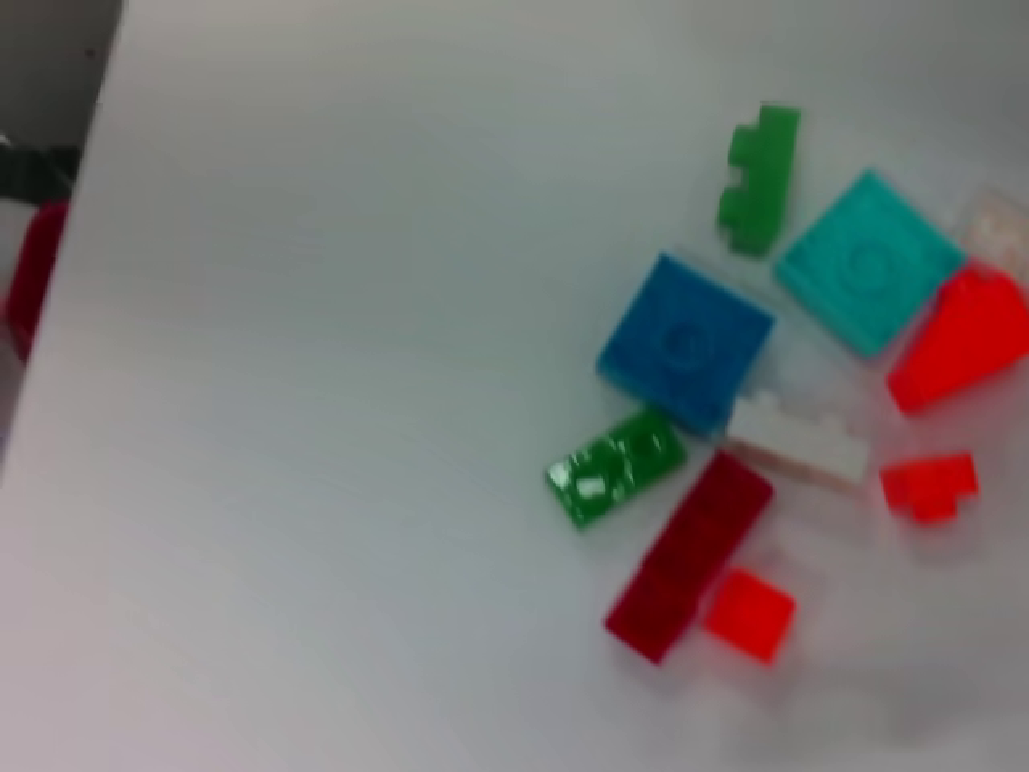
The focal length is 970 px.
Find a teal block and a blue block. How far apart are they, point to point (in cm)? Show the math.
Teal block: at (869, 262), depth ≈ 23.4 cm
Blue block: at (687, 341), depth ≈ 23.0 cm
Gap in the image plane ≈ 4.8 cm
Depth gap = 23.4 − 23.0 = 0.4 cm
Distance = √(gap in the image plane² + depth gap²) = √(4.8² + 0.4²) = 4.8 cm
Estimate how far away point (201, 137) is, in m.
0.25
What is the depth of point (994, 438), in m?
0.23
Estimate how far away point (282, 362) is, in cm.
24.1
